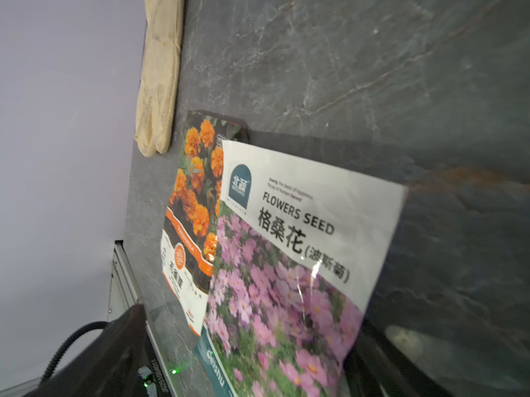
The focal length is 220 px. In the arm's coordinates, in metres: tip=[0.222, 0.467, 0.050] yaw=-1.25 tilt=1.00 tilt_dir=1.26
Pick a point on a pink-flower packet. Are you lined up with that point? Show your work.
Pink-flower packet: at (284, 291)
Spot straight below the gripper: (287, 301)
Error right in the picture ≈ -0.002 m
Error up in the picture ≈ 0.005 m
Picture right, in the arm's axes = (cos(yaw), sin(yaw)) = (cos(-1.25), sin(-1.25)) = (0.315, -0.949)
Picture up, in the arm's axes = (-sin(yaw), cos(yaw)) = (0.949, 0.315)
Move = error right × picture right + error up × picture up = -0.002 × (0.315, -0.949) + 0.005 × (0.949, 0.315) = (0.004, 0.003) m
Goal = tip + move = (0.222, 0.467) + (0.004, 0.003) = (0.226, 0.470) m
Distance to move = √(0.004² + 0.003²) = 0.005 m
Lined up (within 0.02 m)? 0.005 < 0.02, so yes
